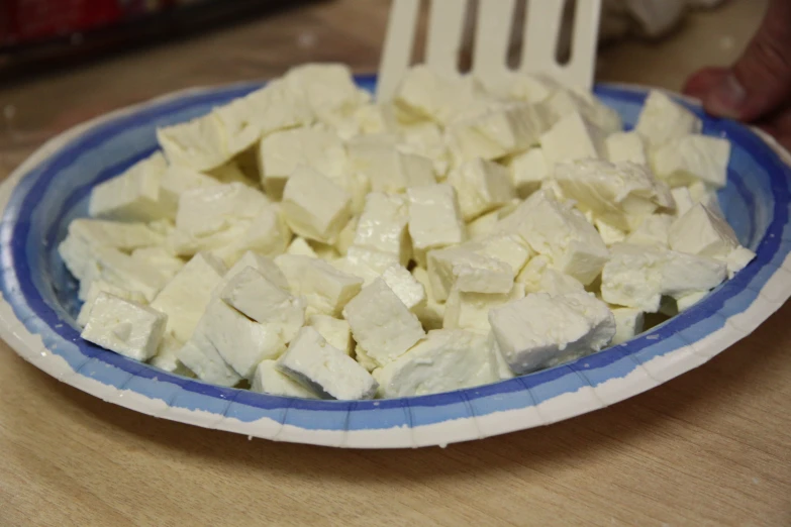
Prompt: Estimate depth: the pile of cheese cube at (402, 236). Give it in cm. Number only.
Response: 34.4

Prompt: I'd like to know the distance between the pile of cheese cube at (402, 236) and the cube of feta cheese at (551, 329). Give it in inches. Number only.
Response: 2.7

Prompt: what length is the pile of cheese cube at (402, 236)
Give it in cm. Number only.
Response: 20.1

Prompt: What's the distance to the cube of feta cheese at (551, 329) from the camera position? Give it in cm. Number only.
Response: 29.4

